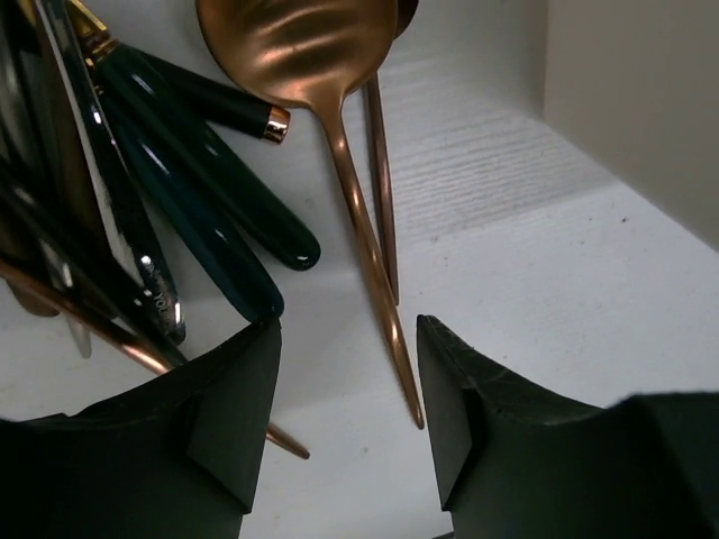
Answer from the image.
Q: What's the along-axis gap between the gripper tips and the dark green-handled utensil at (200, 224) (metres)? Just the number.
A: 0.012
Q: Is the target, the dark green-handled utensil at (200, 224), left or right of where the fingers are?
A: left
